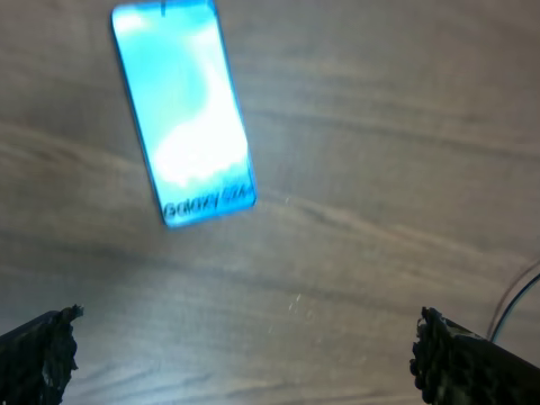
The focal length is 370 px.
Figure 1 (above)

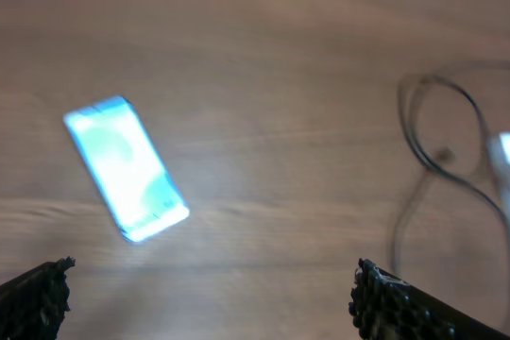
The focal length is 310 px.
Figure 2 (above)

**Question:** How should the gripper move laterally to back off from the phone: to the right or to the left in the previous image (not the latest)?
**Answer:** right

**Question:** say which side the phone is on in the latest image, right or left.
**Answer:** left

